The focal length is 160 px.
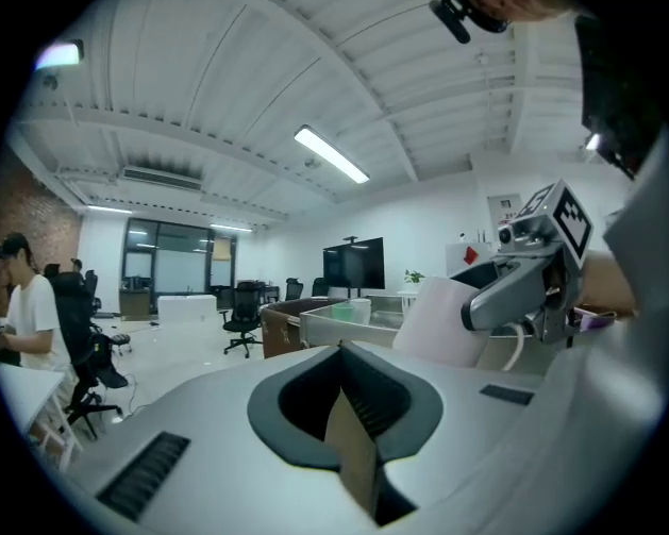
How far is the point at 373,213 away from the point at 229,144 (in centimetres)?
251.0

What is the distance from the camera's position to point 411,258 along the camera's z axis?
232.3 cm

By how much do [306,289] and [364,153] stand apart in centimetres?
300.7

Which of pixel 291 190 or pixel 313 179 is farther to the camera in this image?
pixel 291 190

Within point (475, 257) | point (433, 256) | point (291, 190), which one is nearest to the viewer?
point (475, 257)

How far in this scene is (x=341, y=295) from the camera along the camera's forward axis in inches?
119.53

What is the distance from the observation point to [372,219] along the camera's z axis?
2773 millimetres

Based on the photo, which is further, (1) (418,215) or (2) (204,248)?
(2) (204,248)

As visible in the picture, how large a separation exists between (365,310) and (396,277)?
6.999 ft

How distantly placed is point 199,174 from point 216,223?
76.63 inches

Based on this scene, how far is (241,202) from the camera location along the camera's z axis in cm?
342.6

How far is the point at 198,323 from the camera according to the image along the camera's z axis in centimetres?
303.2

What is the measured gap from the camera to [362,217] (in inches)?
114.75

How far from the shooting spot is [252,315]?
8.165 ft

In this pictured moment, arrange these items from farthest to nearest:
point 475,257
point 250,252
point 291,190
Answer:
point 250,252 > point 291,190 > point 475,257

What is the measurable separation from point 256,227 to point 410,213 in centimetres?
455.4

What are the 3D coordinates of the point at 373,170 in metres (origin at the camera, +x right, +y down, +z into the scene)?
(0.643, -1.599, 2.358)

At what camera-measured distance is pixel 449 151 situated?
166.0cm

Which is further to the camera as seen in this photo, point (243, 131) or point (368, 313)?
point (243, 131)

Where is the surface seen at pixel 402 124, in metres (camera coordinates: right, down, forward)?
(0.786, -1.670, 1.406)

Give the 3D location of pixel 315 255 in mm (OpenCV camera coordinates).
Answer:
(-440, -270, 3655)

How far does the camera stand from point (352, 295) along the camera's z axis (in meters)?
2.855

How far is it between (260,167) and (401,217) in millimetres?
2310
